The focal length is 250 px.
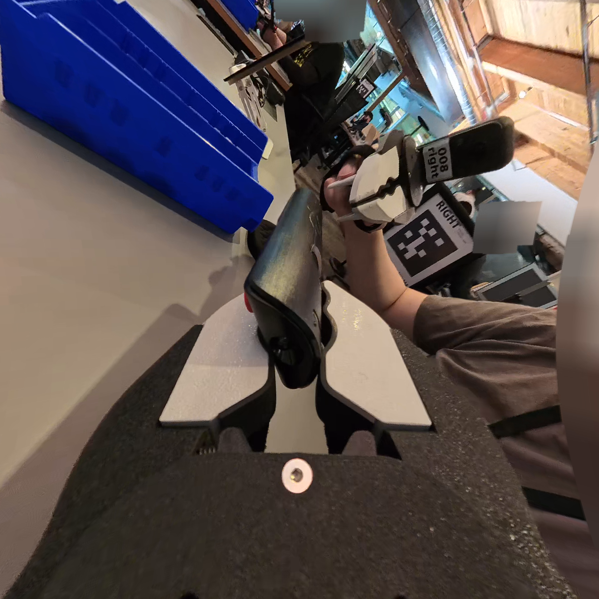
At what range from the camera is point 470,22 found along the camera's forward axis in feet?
14.268

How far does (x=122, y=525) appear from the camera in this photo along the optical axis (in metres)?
0.042

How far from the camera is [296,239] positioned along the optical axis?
10.3 centimetres

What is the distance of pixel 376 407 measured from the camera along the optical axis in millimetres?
67

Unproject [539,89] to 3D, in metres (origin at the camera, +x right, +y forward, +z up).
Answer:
(3.807, 3.980, 3.328)

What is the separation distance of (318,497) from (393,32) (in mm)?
7291

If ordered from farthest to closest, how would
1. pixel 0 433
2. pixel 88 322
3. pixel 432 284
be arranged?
pixel 432 284 → pixel 88 322 → pixel 0 433

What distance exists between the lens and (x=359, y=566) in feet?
0.128

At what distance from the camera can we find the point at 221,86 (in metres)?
0.853

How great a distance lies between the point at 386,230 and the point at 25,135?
83.0 cm

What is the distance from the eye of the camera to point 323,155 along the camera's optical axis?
4771 millimetres

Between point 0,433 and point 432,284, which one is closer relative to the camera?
point 0,433

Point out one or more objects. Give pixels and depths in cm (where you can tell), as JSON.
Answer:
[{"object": "red button", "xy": [246, 299]}, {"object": "black remote", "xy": [288, 252], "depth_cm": 9.1}]

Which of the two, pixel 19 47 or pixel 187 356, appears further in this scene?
pixel 19 47

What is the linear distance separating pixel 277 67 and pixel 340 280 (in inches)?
59.24

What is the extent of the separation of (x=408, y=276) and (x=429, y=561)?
867mm

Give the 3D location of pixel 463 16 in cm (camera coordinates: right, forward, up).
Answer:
(262.6, 401.7, 452.6)

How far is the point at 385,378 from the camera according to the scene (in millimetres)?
75
